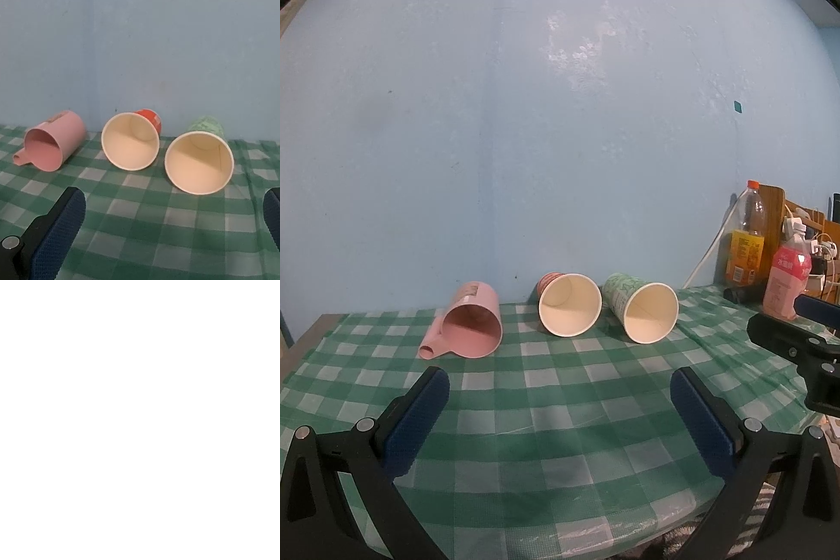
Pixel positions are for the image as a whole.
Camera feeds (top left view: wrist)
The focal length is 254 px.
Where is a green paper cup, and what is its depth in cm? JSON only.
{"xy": [199, 162], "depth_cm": 35.7}
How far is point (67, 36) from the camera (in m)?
0.423
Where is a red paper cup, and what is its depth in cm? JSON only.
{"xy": [132, 141], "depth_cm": 40.2}
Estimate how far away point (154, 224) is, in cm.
26.7
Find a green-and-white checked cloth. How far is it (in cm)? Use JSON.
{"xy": [169, 252], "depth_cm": 22.9}
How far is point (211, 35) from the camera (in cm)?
40.6
